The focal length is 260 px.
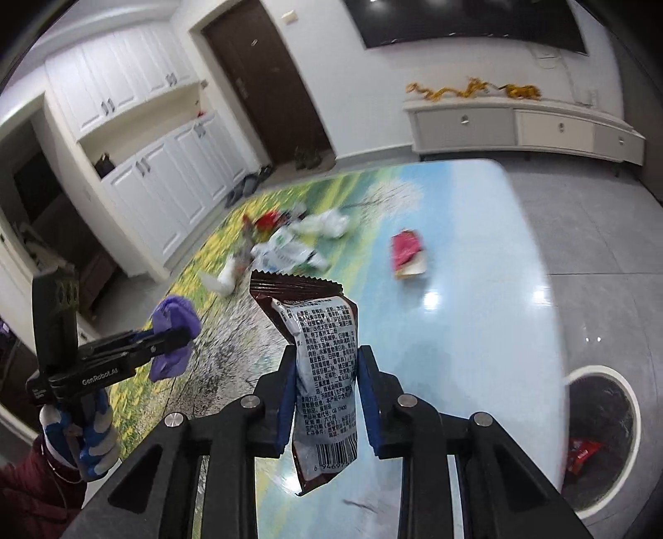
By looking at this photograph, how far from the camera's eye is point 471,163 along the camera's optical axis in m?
0.338

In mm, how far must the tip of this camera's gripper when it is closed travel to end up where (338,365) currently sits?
17

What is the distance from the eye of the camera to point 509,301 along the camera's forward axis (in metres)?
0.176

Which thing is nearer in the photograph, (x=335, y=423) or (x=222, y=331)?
(x=335, y=423)

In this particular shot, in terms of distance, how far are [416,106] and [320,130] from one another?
50.73 inches

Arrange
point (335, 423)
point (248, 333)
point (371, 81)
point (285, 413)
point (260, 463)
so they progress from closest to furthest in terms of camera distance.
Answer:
point (285, 413) → point (335, 423) → point (260, 463) → point (248, 333) → point (371, 81)

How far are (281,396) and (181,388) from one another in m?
0.241

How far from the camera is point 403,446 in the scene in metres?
0.063

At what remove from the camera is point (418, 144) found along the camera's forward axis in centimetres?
121.9

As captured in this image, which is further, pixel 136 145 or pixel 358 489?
pixel 136 145

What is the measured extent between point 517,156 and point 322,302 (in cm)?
179.3

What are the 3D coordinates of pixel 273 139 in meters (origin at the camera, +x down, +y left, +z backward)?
(-1.565, 0.568, -2.305)

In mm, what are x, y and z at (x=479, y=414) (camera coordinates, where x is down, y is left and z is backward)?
(42, -51, -67)

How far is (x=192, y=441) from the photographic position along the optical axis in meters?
0.062

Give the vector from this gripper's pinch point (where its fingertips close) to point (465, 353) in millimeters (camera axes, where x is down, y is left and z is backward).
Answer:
(12, -102, -39)

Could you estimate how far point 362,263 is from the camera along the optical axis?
0.910ft

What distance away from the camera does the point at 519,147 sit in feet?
3.203

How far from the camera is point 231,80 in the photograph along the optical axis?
1.807 metres

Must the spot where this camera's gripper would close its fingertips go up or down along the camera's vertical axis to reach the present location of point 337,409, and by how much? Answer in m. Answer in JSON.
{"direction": "down", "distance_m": 0.019}

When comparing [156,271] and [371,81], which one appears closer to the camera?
[371,81]

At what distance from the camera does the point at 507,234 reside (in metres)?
0.221

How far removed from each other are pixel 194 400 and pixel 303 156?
2.233 m

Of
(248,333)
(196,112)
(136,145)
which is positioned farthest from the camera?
(196,112)

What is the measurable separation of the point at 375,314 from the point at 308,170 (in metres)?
2.086

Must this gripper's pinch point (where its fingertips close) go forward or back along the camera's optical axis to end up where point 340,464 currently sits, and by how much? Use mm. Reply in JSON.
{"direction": "back", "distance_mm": 23}

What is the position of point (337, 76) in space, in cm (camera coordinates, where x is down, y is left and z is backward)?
(-138.2, -6.3, -123.4)

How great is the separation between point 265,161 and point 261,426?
283.4 cm
